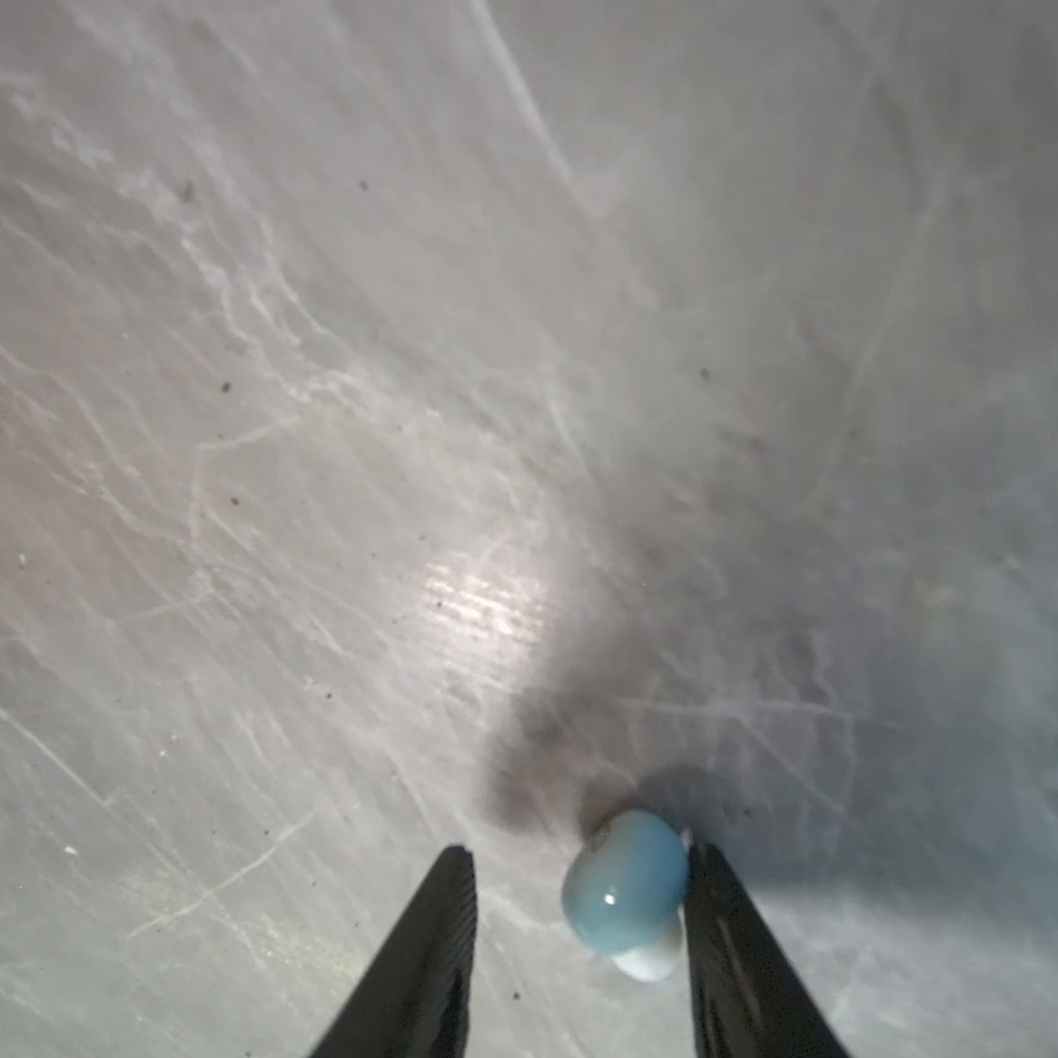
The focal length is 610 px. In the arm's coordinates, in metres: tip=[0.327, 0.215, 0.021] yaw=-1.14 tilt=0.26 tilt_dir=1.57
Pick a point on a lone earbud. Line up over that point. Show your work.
Lone earbud: pixel (618, 882)
Going straight down, the gripper lands at: (573, 876)
Offset right in the picture ≈ 0.007 m
Offset up in the picture ≈ 0.004 m
Picture right, in the arm's axes = (cos(yaw), sin(yaw)) = (cos(-1.14), sin(-1.14)) = (0.418, -0.909)
Picture up, in the arm's axes = (-sin(yaw), cos(yaw)) = (0.909, 0.418)
Move = offset right × picture right + offset up × picture up = 0.007 × (0.418, -0.909) + 0.004 × (0.909, 0.418) = (0.007, -0.005) m
Goal = tip + move = (0.327, 0.215) + (0.007, -0.005) = (0.334, 0.210) m
Distance to move = √(0.007² + (-0.005)²) = 0.009 m
Lined up before the move (within 0.02 m)? 0.009 < 0.02, so yes
